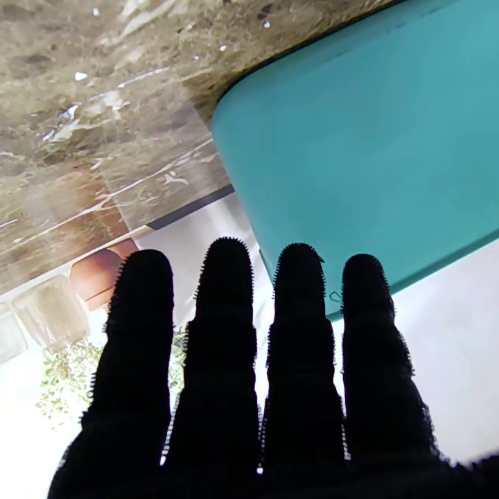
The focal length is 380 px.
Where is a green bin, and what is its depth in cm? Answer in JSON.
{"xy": [399, 145], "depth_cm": 21.5}
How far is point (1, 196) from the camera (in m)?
0.21
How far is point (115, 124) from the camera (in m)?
0.20
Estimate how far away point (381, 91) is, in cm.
21.6
